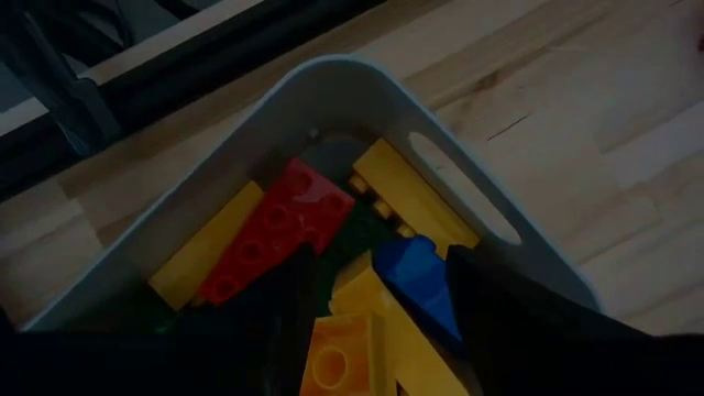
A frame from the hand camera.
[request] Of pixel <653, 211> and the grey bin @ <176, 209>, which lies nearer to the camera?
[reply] the grey bin @ <176, 209>
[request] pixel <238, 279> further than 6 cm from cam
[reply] yes
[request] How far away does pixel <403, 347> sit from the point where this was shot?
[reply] 13.0 cm
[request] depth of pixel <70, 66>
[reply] 17.7 cm
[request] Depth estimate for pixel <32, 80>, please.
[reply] 14.9 cm
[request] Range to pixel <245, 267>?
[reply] 13.8 cm
